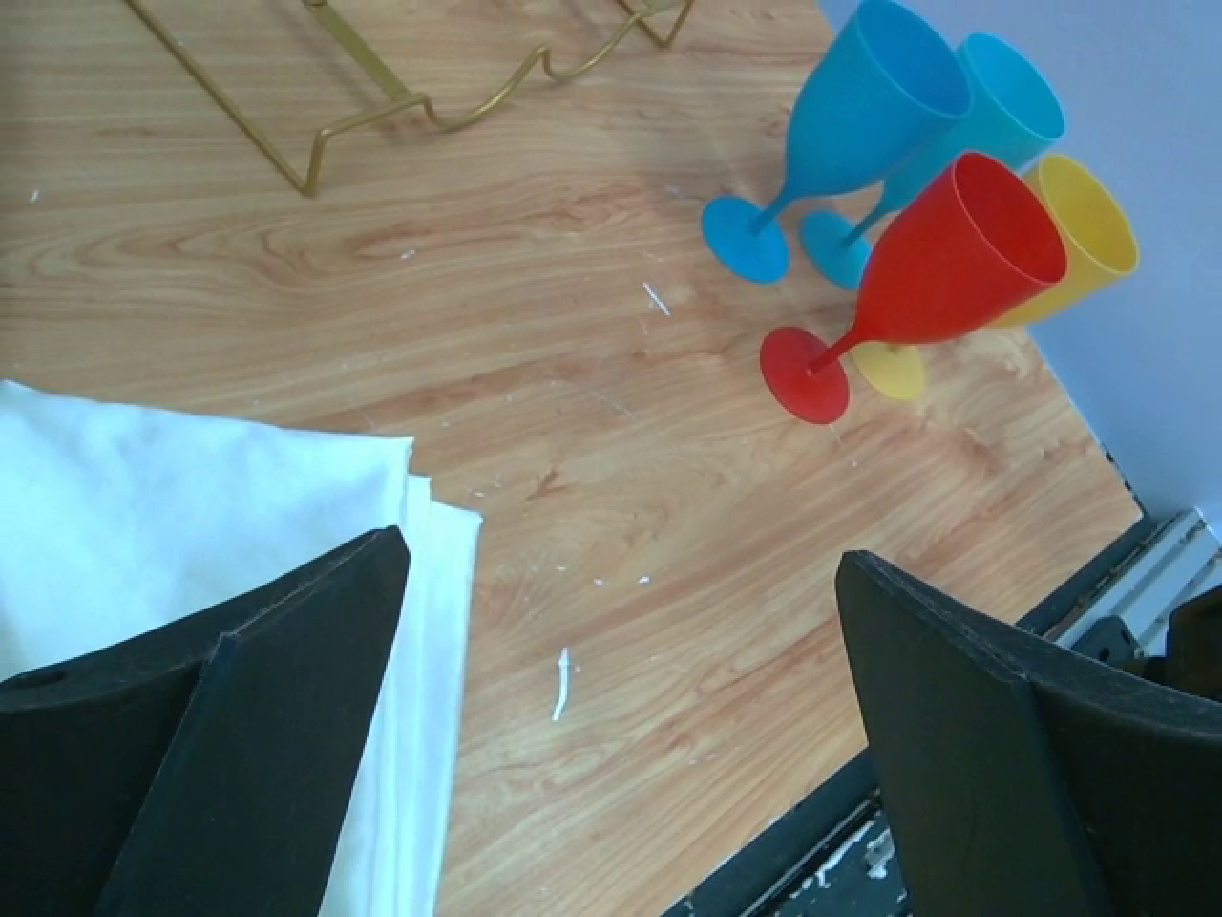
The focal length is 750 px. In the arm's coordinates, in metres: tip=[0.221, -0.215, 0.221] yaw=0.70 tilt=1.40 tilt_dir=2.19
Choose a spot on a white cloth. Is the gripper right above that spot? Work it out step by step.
White cloth: at (142, 514)
Going straight down, the gripper lands at: (419, 714)
Gap right in the picture ~ -0.119 m
Gap up in the picture ~ 0.062 m
Picture right, in the arm's axes = (cos(yaw), sin(yaw)) = (cos(0.70), sin(0.70)) = (0.765, 0.644)
Picture up, in the arm's axes = (-sin(yaw), cos(yaw)) = (-0.644, 0.765)
Move = gap right * picture right + gap up * picture up = -0.119 * (0.765, 0.644) + 0.062 * (-0.644, 0.765) = (-0.131, -0.029) m
Goal = tip + move = (0.221, -0.215) + (-0.131, -0.029) = (0.090, -0.244) m
Length of the move = sqrt((-0.131)**2 + (-0.029)**2) = 0.134 m
Lined up (within 0.02 m)? 0.134 >= 0.02, so no
